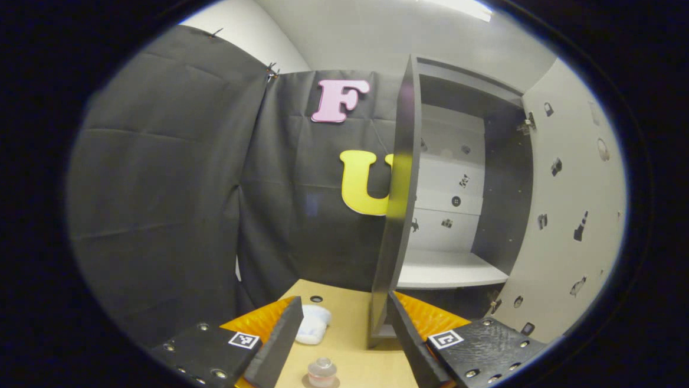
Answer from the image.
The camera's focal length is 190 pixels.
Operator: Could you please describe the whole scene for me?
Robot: A gripper with two orange and black fingers reaches over a light wooden surface holding a white item and a small pale object. An open, empty-looking cabinet stands to the right, with small dark pictures on its inner surfaces. Behind it hang dark cloths, with a pink letter and a yellow letter in front of the back one.
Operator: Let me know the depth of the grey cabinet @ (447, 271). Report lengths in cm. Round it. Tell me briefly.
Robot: Close to 43 centimetres.
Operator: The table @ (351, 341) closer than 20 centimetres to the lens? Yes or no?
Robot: No
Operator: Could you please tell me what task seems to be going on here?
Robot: The gripper seems to be working near an open cabinet and the items on the table, though the exact task isn't clear.
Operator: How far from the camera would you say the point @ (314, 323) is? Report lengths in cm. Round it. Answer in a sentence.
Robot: The camera is 45 centimetres from the point @ (314, 323).
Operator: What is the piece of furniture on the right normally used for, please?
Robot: Storing things
